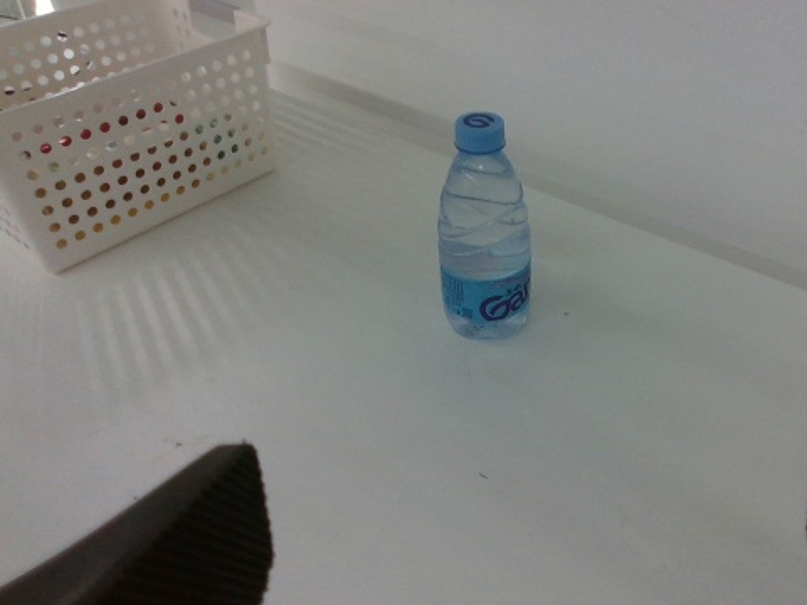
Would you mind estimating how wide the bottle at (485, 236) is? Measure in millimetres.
around 63 mm

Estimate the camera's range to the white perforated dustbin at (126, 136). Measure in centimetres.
around 62.6 cm

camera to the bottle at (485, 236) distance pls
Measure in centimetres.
around 51.1 cm

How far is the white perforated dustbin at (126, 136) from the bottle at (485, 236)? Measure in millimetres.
around 331 mm

